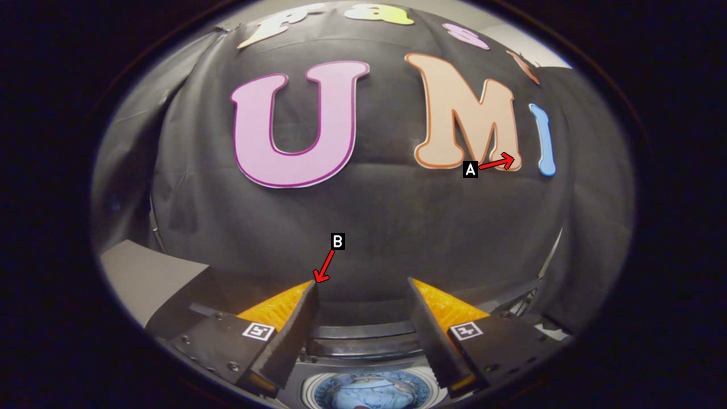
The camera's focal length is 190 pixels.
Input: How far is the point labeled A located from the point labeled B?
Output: The distance of the point labeled A from the point labeled B is about 58.0 cm.
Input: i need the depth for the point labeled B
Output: The point labeled B has a depth from the camera of 39.2 cm.
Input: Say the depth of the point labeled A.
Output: Looking through the camera, the point labeled A is about 34.0 cm away.
